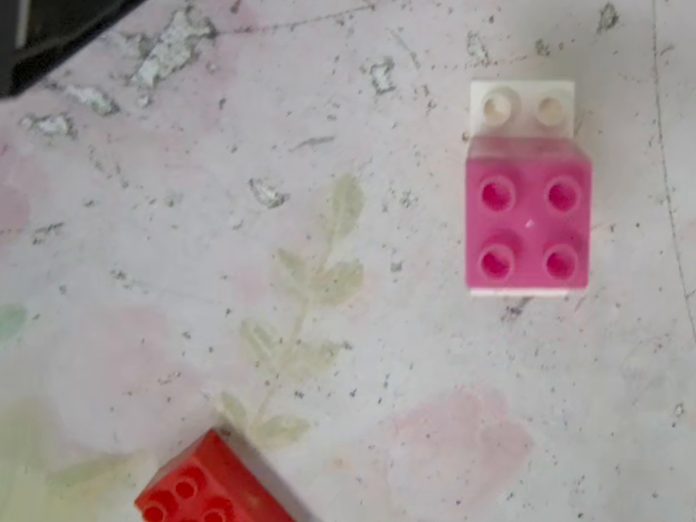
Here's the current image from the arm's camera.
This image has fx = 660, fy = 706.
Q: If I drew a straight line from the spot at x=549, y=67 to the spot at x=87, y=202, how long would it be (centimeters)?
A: 18.6
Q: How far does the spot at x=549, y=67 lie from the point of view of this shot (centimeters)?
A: 23.5
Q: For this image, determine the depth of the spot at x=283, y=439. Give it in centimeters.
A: 30.1
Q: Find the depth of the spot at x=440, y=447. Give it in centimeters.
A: 28.8
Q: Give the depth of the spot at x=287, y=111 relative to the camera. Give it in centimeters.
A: 26.2
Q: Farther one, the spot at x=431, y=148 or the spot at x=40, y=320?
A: spot at x=40, y=320
